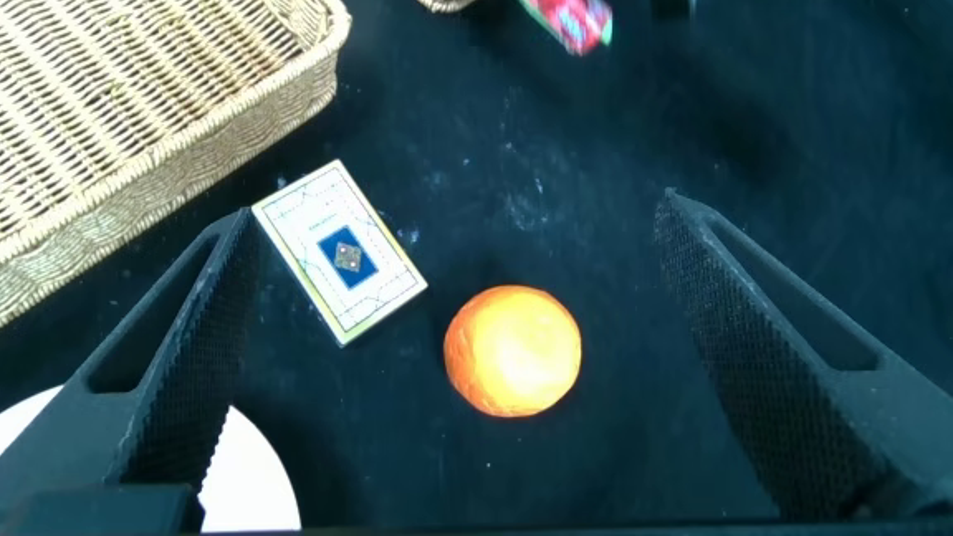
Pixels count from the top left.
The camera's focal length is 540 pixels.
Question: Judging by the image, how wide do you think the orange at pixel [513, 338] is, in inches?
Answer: Close to 2.8 in.

